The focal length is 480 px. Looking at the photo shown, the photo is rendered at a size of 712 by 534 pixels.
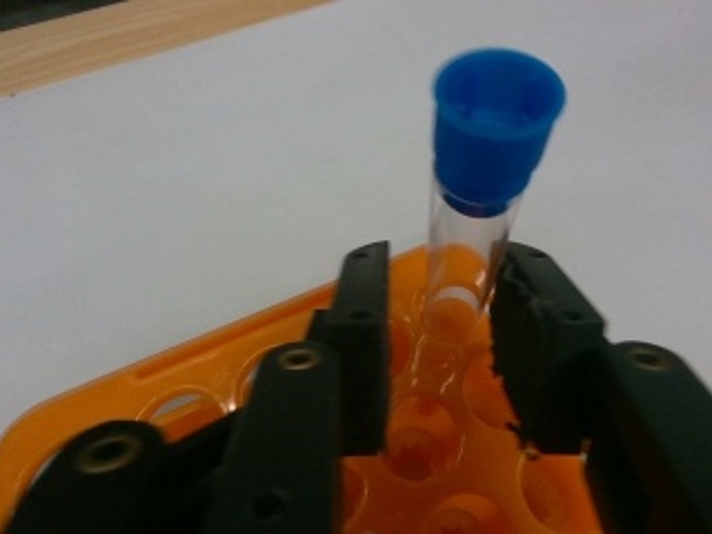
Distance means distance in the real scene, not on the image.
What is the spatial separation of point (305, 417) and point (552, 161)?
7.23 inches

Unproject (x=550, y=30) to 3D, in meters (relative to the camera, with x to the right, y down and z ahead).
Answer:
(0.106, -0.129, 0.254)

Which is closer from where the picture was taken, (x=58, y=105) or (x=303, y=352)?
(x=303, y=352)

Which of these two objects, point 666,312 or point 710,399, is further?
point 666,312

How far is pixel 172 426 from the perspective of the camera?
0.357 ft

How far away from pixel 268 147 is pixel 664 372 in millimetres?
189

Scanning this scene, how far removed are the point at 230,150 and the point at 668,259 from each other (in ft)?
0.61

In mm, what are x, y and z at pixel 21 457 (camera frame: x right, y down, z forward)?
(-70, 40, 107)

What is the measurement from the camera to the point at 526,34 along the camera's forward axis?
253 mm

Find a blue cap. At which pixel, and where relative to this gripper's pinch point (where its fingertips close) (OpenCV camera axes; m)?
(499, 116), offset (-0.002, -0.026, -0.055)

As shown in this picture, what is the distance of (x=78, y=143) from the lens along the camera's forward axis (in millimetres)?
229

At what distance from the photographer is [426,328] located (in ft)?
0.32

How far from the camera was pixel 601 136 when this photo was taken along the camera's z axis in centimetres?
21.0

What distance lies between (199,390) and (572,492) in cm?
8.1

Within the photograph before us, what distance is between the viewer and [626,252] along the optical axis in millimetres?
178

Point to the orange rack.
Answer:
(181, 370)

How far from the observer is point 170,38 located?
29.8cm

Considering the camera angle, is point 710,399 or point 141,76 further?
point 141,76

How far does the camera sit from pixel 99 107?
0.24m
